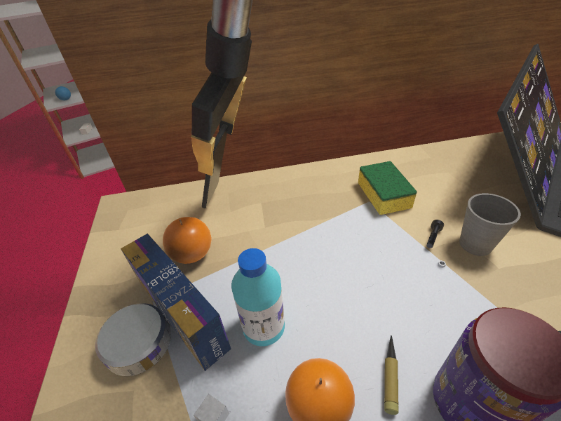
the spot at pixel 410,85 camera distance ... 0.83 m
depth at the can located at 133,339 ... 0.41 m
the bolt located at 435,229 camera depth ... 0.55 m
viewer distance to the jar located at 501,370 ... 0.27 m
